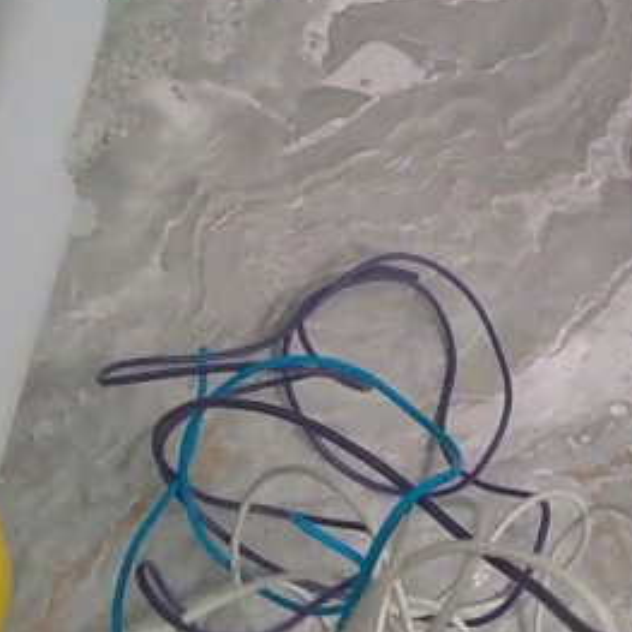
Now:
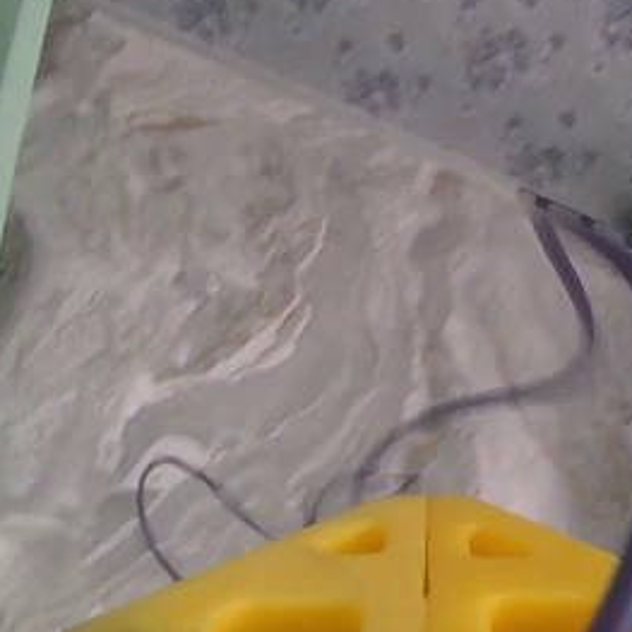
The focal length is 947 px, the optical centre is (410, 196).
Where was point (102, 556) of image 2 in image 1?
[305, 148]
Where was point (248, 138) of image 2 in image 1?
out of view
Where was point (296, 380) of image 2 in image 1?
[518, 21]
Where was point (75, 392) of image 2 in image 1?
out of view
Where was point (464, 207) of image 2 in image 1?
out of view
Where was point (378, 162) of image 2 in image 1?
out of view
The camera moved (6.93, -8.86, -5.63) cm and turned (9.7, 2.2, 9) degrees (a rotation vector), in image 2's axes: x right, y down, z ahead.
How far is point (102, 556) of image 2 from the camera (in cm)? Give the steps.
Match in image 1: (305, 148)
Lens distortion: small
With the camera's turn undone = (305, 148) rotated by (-9.7, -2.2, -9) degrees = (274, 329)
Disparity in y = 329 - 556 = -227 px
Pixels from centre = 329 - 196 = 133 px
Depth = (focal length × move down - pixels from centre × move ahead) / disparity = (947 × (-8.86) - 133 × (-5.63)) / (-227) = (-8390.42 - (-748.79)) / (-227) = -7641.63 / (-227) = 33.7 cm
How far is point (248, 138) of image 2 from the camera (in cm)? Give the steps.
Match in image 1: out of view, so can't triangulate
Depth ≈ 49.1 cm
